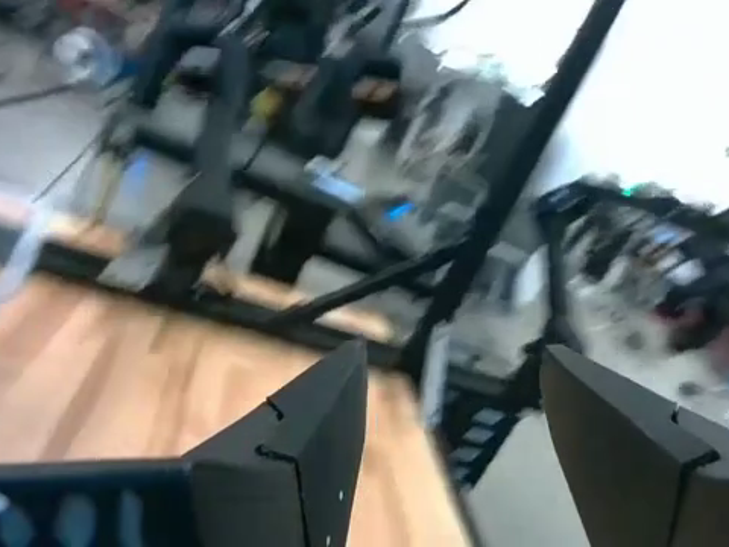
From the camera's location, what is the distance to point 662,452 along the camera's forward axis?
62mm

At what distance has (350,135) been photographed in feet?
1.421

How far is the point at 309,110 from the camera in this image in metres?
0.420

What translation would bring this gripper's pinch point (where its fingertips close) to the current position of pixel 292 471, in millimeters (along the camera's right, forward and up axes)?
(-30, -53, -2)

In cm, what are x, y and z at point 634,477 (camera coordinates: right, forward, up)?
(4.0, 6.9, -3.0)

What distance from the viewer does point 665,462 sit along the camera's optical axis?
0.062m

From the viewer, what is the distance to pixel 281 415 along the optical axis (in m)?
0.070

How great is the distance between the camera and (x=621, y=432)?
0.235 ft

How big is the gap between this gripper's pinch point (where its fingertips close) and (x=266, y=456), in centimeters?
5.9

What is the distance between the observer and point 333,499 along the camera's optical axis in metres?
0.074

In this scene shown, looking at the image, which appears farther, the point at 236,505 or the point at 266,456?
the point at 266,456

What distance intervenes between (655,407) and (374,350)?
2.731 feet

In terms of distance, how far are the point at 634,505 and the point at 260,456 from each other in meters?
0.055

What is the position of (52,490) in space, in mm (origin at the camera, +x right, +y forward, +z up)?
(-21, 36, -15)

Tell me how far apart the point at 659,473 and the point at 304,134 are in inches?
15.40

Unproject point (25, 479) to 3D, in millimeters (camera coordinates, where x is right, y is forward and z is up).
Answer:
(-23, 36, -14)

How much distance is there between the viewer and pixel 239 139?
1.376ft

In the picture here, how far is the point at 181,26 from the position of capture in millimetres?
743

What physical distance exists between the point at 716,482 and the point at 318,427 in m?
0.049
